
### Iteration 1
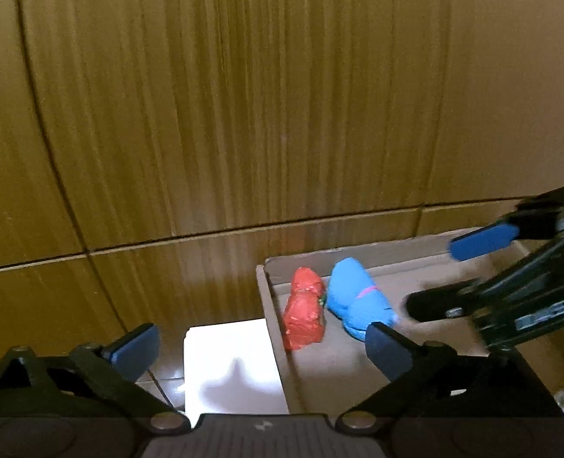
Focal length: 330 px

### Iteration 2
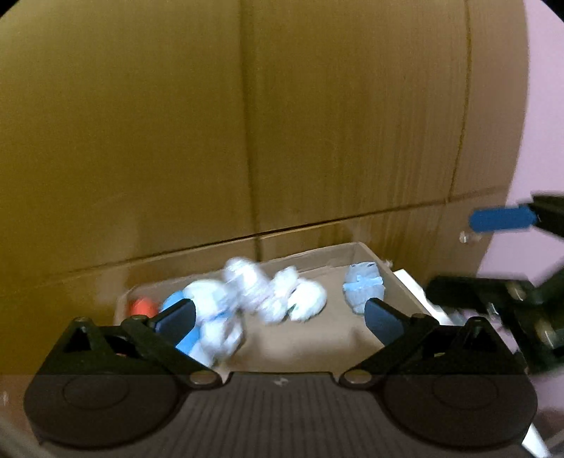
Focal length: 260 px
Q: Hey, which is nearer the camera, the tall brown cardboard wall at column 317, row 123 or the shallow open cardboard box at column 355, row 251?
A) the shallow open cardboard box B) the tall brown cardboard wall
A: B) the tall brown cardboard wall
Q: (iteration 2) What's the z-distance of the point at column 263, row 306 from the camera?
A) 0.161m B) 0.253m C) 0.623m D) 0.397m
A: B) 0.253m
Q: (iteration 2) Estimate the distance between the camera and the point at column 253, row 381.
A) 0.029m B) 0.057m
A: B) 0.057m
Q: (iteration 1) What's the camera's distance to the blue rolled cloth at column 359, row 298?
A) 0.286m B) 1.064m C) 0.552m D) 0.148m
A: A) 0.286m
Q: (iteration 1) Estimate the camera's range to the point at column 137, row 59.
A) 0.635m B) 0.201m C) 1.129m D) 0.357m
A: B) 0.201m
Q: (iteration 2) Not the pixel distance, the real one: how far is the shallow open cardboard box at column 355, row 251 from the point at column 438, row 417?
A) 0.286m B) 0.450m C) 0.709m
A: A) 0.286m
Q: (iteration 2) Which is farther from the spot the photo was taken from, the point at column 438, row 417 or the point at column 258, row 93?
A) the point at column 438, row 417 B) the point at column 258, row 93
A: B) the point at column 258, row 93
